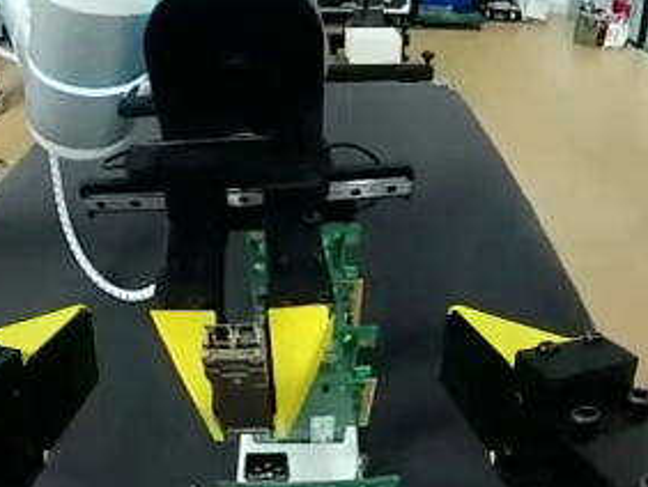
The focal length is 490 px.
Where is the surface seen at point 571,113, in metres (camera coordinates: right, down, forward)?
(1.378, -0.650, 2.366)

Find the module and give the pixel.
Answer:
(242, 380)

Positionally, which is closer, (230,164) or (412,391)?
(230,164)

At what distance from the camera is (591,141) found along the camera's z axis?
2138 millimetres

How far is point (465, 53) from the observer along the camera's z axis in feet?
10.084

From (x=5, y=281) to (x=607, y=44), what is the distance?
14.073ft

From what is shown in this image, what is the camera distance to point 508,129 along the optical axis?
2223 millimetres

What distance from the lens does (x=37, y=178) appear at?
575 millimetres

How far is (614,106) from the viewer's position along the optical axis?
2439 mm

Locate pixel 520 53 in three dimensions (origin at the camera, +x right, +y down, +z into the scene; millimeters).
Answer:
(1441, -1294, 3093)

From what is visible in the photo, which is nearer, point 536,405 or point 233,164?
point 536,405

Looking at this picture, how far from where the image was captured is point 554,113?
2352 mm

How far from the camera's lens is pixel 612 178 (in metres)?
1.881

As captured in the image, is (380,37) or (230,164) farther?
(380,37)

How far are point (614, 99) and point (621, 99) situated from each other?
0.184ft

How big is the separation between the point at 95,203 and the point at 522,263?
0.399 metres

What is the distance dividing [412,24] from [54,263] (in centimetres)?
375.4

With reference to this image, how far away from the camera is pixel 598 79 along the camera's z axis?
275.0 centimetres
